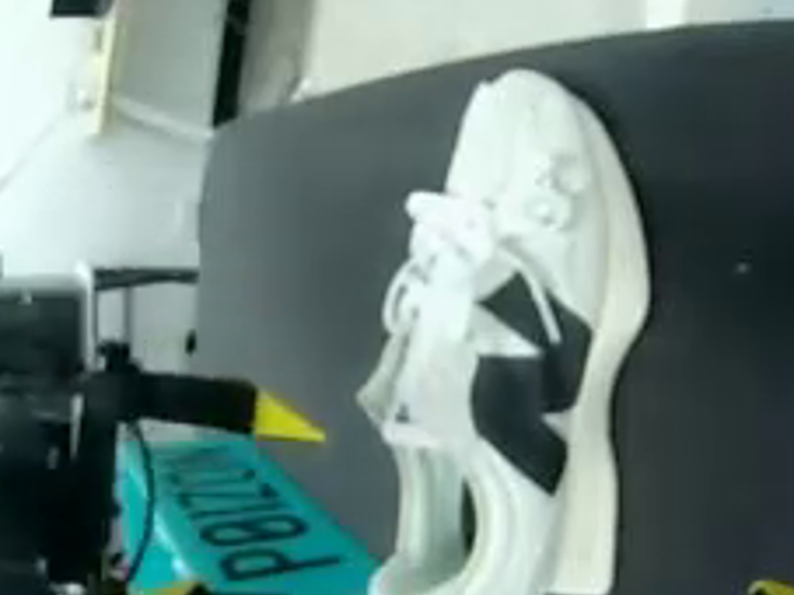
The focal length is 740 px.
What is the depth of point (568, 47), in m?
0.409
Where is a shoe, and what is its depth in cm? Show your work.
Position in the image: (522, 285)
Opposite edges: (391, 338), (619, 368)
Apparent span = sqrt((619 - 391)^2 + (368 - 338)^2) = 230 px
Actual span ≈ 11.3 cm
Depth = focal length * actual span / apparent span = 740 * 11.3 / 230 = 36.4 cm
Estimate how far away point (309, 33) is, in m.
2.593
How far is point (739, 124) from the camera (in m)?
0.316
